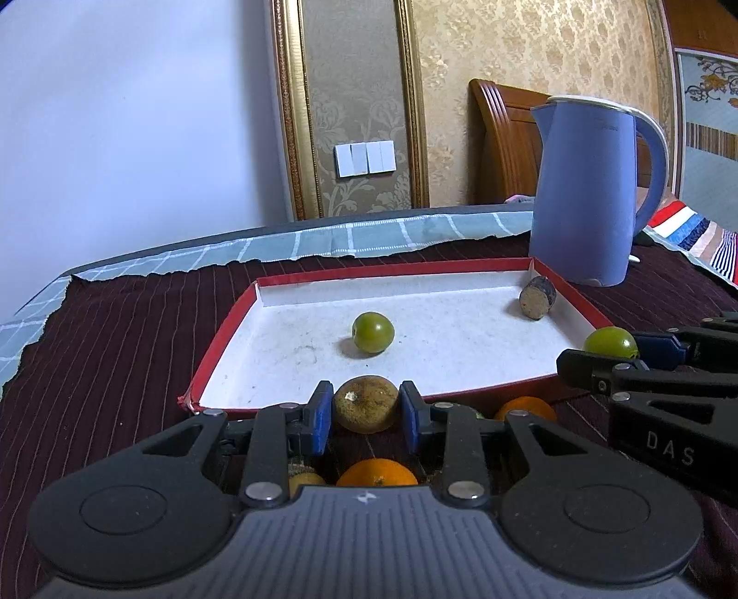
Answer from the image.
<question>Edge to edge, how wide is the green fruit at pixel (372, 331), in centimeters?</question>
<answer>Around 3.4 cm</answer>
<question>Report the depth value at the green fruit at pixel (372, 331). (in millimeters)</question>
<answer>Around 274 mm</answer>
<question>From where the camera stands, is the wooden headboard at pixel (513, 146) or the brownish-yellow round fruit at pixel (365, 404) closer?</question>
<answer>The brownish-yellow round fruit</answer>
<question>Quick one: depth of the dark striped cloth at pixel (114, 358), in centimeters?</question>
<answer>Around 30.3 cm</answer>
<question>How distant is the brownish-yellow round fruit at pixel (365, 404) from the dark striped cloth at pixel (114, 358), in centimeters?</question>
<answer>Around 32.2 cm</answer>
